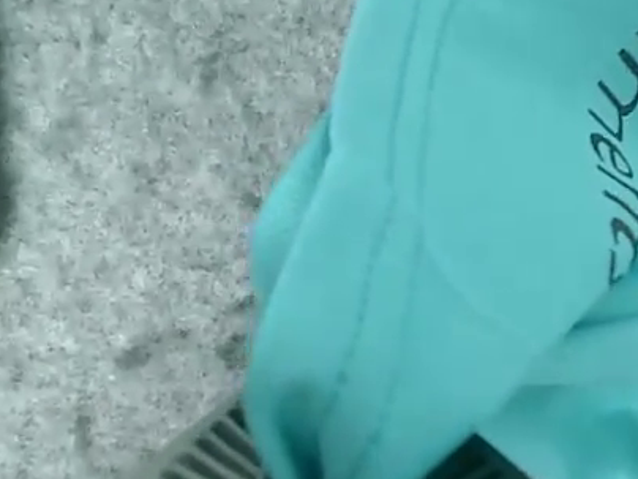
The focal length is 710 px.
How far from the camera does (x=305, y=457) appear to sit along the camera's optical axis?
0.101 metres

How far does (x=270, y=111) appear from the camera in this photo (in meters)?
0.167

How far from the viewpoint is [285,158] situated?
171 millimetres

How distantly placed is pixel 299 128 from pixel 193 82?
26mm

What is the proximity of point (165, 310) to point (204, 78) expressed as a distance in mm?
61

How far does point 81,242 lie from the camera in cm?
18.2

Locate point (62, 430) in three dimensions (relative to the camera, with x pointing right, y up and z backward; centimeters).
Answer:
(-7.0, -5.3, -20.1)

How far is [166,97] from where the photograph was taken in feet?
0.548

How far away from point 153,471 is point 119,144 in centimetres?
9.5

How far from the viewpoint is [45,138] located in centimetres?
17.3

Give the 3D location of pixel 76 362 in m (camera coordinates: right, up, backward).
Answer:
(-0.064, -0.033, -0.195)

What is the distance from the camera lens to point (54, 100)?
0.169m

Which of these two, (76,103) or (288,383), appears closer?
(288,383)

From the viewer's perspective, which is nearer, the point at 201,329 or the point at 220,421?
the point at 220,421

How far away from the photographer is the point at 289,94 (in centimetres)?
16.5
